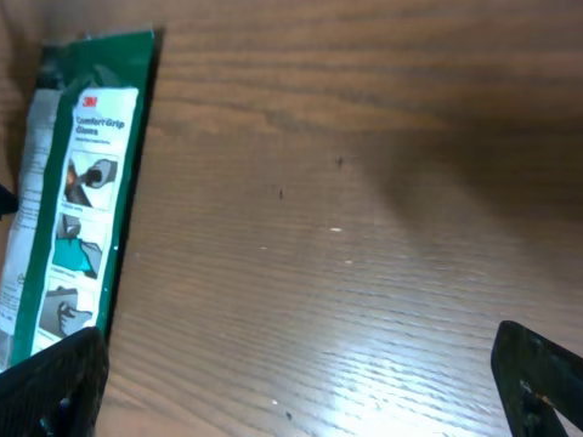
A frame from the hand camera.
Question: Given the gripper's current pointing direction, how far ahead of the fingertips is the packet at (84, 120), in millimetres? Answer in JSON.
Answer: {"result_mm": 218}

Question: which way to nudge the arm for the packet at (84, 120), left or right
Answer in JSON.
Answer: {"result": "left"}

